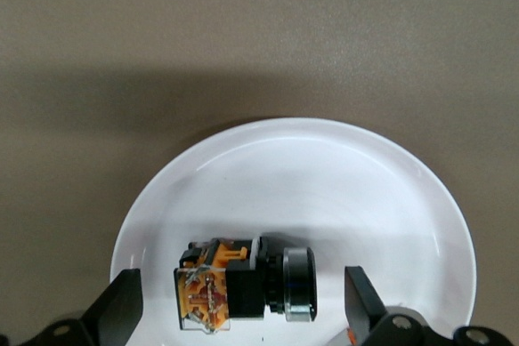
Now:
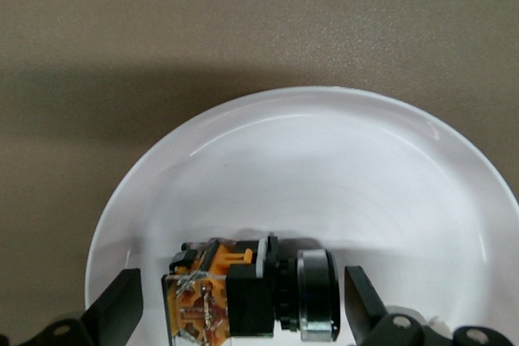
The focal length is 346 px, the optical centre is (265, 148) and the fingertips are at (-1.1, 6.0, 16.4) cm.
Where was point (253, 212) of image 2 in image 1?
[247, 215]
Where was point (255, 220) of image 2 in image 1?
[249, 222]
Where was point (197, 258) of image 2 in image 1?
[201, 255]
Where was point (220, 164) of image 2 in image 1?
[220, 178]
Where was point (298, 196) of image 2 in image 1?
[284, 201]
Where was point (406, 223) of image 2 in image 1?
[372, 224]
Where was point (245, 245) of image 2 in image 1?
[240, 243]
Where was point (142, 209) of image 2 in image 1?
[156, 214]
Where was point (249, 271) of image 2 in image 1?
[244, 265]
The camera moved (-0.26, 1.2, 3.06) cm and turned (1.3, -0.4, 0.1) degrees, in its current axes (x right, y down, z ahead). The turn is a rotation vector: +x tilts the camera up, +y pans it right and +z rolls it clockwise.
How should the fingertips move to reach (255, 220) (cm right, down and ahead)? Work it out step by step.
In image 1: (249, 222)
Lens distortion: small, but the shift is too small to rely on once the turn is undone
Depth: about 15.1 cm
Right of the camera = (x - centre x) * depth / focal length = (255 - 265) * 15.1 / 346 = -0.4 cm
Down from the camera = (y - centre y) * depth / focal length = (220 - 148) * 15.1 / 346 = 3.1 cm
From the fingertips = (right, down, depth) - fingertips = (-0.4, 3.1, 15.1) - (-1.1, 6.0, 16.4) = (0.7, -2.9, -1.3) cm
Between the fingers? no
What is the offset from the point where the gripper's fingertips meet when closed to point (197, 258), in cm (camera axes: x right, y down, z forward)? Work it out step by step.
In image 1: (201, 255)
Lens distortion: small
With the camera's turn undone = (201, 255) rotated by (-1.3, 0.4, -0.1) degrees = (203, 264)
Shift in x = 203 - 197 = 6 px, too small to triangulate
Depth: about 14.5 cm
Right of the camera = (x - centre x) * depth / focal length = (197 - 265) * 14.5 / 346 = -2.8 cm
Down from the camera = (y - centre y) * depth / focal length = (258 - 148) * 14.5 / 346 = 4.6 cm
From the fingertips = (right, down, depth) - fingertips = (-2.8, 4.6, 14.5) - (-1.1, 6.0, 16.4) = (-1.7, -1.4, -1.9) cm
Between the fingers? maybe
